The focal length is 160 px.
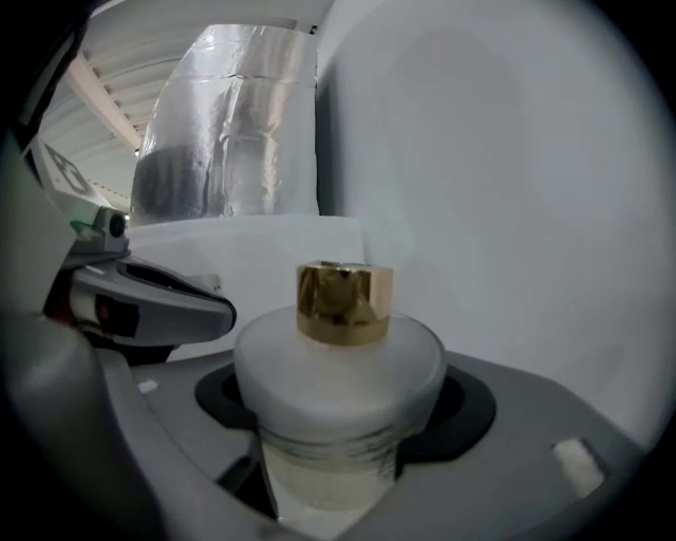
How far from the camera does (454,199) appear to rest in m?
0.136

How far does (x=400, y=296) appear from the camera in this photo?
0.214 meters

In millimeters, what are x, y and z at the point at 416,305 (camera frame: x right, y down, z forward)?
(99, 50, 192)

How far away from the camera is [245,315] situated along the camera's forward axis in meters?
0.189

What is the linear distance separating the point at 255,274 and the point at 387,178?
22.8 cm

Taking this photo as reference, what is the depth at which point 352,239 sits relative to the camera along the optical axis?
256 mm

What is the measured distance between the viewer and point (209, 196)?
0.199m

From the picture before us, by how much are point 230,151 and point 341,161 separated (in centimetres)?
21.6

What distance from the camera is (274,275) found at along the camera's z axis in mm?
205

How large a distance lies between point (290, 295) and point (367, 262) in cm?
13.6

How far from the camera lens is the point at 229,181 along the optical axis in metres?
0.211

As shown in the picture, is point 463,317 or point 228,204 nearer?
point 463,317

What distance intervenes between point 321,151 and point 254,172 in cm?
16.1

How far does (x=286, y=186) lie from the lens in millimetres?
257

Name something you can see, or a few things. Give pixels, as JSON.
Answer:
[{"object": "gold cap", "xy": [342, 304]}]

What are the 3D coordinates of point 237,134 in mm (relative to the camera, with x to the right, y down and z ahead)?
(-180, -234, 203)

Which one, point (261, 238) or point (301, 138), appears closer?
point (261, 238)

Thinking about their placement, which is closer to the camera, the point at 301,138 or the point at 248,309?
the point at 248,309
